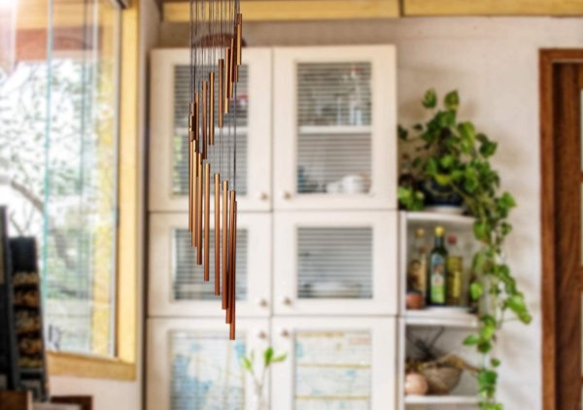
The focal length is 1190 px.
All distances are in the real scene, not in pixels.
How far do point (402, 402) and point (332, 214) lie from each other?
2.48 ft

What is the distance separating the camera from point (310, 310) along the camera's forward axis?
4498 millimetres

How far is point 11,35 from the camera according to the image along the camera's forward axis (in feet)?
10.2

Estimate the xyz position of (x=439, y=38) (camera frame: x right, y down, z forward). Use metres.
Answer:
(0.61, -0.69, 4.91)

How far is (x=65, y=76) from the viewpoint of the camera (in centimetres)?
363

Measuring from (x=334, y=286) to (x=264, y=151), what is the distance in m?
0.58

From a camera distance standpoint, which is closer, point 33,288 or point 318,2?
point 33,288

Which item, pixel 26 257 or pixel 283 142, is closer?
pixel 26 257

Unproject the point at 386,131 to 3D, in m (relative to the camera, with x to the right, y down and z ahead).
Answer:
(0.36, -0.28, 4.51)

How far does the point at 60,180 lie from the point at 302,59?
4.31 feet

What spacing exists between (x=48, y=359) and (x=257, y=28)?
2.07 meters

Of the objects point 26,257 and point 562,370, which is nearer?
point 26,257

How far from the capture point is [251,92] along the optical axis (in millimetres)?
4556

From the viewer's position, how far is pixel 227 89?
1.96m

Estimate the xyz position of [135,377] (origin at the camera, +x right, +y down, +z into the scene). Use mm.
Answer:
(-573, 634, 4359)

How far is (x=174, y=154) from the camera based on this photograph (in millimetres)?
4583

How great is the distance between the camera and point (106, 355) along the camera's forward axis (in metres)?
4.20

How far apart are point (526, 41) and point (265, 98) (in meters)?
1.16

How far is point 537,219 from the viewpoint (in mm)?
4860

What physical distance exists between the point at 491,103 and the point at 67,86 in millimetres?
1953

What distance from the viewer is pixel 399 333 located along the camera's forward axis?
14.7ft
